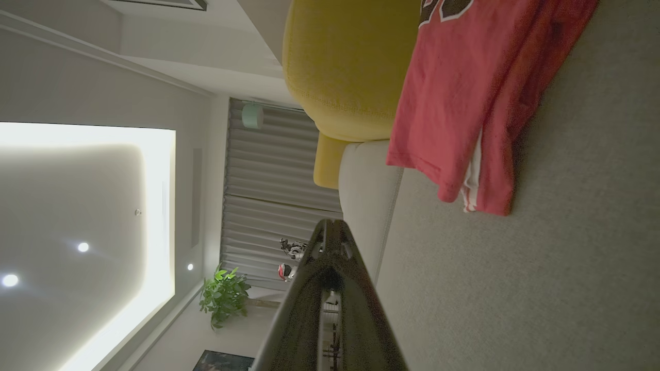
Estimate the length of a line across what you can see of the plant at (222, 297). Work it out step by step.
Actual size ≈ 60.3 cm
Edges: (201, 294), (245, 301)
Size in the image = √((245 - 201)² + (301 - 294)²) = 45 px
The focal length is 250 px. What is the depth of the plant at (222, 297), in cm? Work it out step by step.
Distance from the camera = focal length × actual size / size in the image = 250 × 60.3 / 45 = 335.0 cm
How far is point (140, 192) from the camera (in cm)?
268.7
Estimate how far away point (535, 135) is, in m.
0.18
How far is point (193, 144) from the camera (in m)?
3.41
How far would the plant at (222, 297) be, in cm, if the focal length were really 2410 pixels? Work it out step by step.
Distance from the camera = focal length × actual size / size in the image = 2410 × 60.3 / 45 = 3229.4 cm
